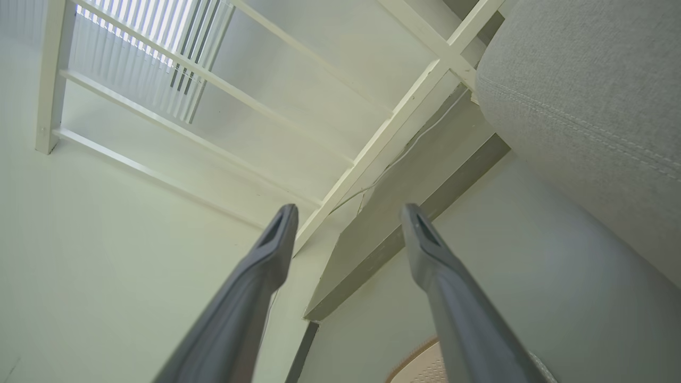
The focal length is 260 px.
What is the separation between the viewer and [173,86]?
30.73 inches

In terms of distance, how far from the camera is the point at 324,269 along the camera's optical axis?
1058mm

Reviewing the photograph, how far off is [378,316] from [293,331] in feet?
1.345

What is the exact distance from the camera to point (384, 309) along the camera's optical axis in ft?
2.470

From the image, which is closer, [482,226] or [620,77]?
[620,77]

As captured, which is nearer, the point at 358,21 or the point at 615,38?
the point at 615,38

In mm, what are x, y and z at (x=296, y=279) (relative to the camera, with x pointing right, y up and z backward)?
(-172, -348, -1012)

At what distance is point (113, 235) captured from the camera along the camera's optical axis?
778mm

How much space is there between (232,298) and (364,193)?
1038 millimetres

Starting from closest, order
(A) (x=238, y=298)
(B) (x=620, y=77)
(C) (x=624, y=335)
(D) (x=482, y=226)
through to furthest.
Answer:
(A) (x=238, y=298), (B) (x=620, y=77), (C) (x=624, y=335), (D) (x=482, y=226)

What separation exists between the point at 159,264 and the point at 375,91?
930mm

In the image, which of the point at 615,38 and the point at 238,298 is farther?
the point at 615,38

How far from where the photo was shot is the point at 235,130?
3.100ft

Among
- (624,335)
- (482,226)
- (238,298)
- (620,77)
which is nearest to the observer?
(238,298)

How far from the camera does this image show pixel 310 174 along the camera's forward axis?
1060mm

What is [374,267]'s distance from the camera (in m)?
0.861

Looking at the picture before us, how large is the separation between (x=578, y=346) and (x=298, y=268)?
836 mm

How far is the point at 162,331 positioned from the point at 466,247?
94.7 cm

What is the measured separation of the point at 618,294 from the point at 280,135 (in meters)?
0.948

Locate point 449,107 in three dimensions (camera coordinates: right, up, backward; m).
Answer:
(0.355, 0.269, -0.845)

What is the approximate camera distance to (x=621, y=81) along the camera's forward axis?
180mm

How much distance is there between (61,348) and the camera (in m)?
0.690

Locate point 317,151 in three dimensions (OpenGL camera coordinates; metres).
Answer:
(-0.089, 0.150, -1.020)
